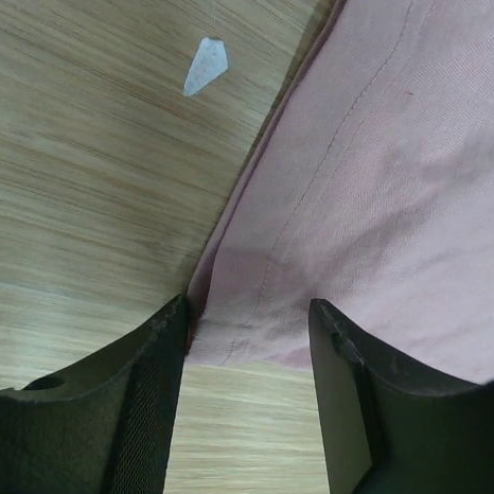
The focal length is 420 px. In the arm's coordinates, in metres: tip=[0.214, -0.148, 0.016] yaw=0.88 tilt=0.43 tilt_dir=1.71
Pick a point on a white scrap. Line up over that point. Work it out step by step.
White scrap: at (204, 66)
Where the gripper would land: (243, 294)
Gap right in the image ~ -0.010 m
Gap up in the image ~ 0.080 m
Image right, in the arm's axes = (cos(yaw), sin(yaw)) = (cos(0.88), sin(0.88)) = (0.637, 0.771)
Image up, in the arm's axes = (-sin(yaw), cos(yaw)) = (-0.771, 0.637)
Move = gap right * image right + gap up * image up = -0.010 * (0.637, 0.771) + 0.080 * (-0.771, 0.637) = (-0.068, 0.043) m
Target = tip + move = (0.214, -0.148) + (-0.068, 0.043) = (0.146, -0.105) m
Length of the move = sqrt((-0.068)**2 + 0.043**2) = 0.080 m
Lined up before the move (within 0.02 m)? 0.080 >= 0.02, so no
